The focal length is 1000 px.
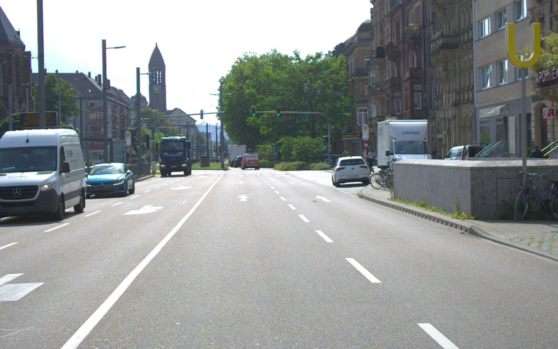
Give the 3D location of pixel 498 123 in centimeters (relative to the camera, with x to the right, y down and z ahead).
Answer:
(1435, -330, 6536)

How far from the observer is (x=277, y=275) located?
1327 cm

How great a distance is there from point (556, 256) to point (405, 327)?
7.31 m

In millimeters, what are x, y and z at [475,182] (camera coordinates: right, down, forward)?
(4641, 198, 23550)

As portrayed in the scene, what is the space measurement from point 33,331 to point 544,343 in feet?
15.0

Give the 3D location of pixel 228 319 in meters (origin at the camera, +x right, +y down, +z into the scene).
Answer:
(-0.49, 1.41, 9.78)

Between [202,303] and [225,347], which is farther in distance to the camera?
[202,303]

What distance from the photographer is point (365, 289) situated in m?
11.9

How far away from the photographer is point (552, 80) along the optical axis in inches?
1958

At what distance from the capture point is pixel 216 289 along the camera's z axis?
11.9m

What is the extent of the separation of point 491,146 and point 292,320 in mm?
56429

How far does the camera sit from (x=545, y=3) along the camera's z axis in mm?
54525

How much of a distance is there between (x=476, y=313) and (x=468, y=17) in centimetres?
6575

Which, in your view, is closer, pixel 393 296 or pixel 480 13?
pixel 393 296

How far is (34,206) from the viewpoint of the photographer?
27531 mm

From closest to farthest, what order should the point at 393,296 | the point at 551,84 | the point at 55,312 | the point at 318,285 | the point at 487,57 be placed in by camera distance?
the point at 55,312, the point at 393,296, the point at 318,285, the point at 551,84, the point at 487,57

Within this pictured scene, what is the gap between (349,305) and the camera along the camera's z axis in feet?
34.8

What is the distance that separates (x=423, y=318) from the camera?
382 inches

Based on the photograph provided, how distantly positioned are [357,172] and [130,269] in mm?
36279

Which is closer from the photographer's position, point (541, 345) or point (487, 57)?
point (541, 345)

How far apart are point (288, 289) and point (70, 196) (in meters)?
16.9

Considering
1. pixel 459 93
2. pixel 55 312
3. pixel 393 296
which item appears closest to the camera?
pixel 55 312

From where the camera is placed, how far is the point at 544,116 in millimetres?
55206
